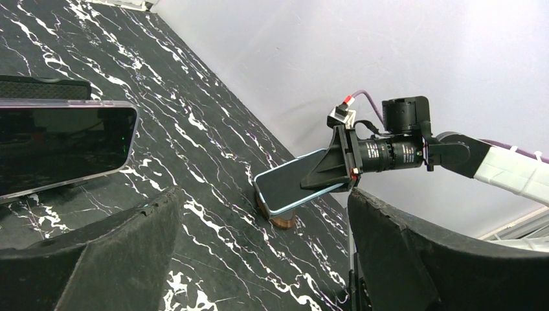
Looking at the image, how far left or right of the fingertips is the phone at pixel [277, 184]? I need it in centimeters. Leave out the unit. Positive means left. -1.5
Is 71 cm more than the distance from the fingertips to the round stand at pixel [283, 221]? yes
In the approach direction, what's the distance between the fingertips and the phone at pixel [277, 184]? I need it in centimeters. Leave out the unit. 17.7
